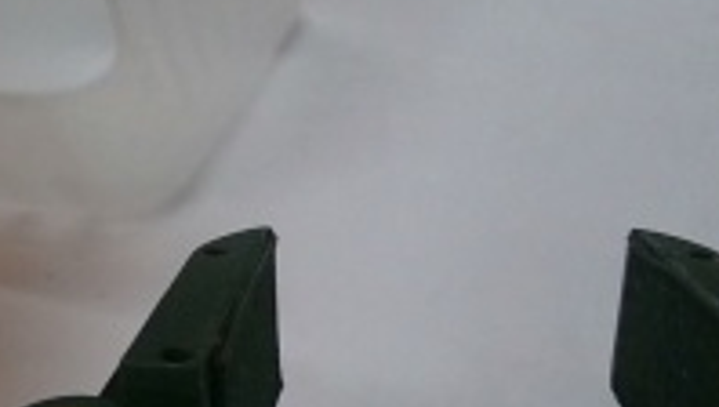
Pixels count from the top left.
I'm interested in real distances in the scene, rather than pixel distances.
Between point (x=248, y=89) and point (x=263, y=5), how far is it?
1.1 inches
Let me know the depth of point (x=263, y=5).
10.8 inches
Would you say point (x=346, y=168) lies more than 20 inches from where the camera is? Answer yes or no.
no
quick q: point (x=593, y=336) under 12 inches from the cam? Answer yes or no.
yes
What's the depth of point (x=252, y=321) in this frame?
3.4 inches
